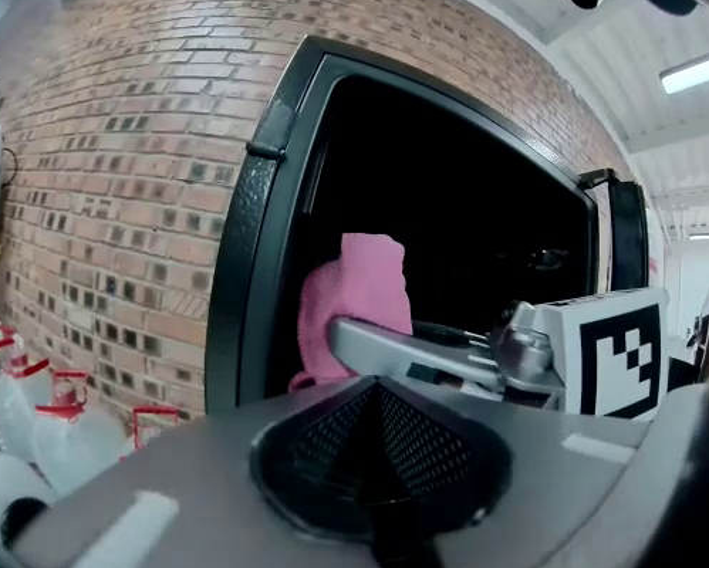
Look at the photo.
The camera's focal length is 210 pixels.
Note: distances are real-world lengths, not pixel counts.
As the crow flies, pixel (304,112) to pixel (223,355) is six inches.
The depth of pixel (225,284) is four inches.
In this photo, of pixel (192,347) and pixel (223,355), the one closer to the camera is pixel (223,355).
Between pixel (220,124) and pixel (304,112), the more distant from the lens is pixel (220,124).
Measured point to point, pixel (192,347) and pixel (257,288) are nineteen inches apart.
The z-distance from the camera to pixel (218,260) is four inches.
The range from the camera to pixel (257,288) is four inches.
